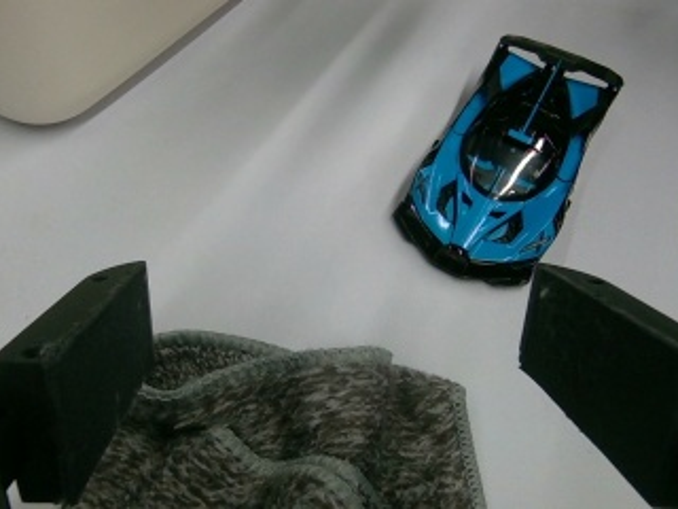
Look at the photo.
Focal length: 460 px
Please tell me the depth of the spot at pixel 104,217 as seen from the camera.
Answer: About 20.7 centimeters
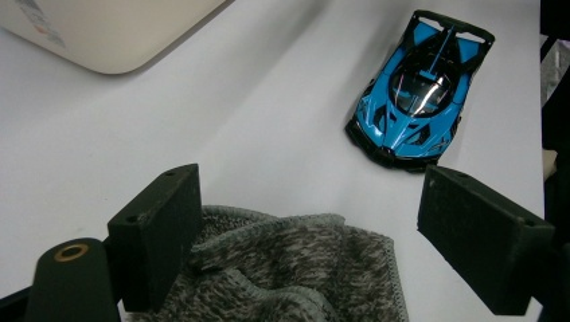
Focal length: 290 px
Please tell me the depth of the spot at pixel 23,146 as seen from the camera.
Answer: About 19.9 centimeters
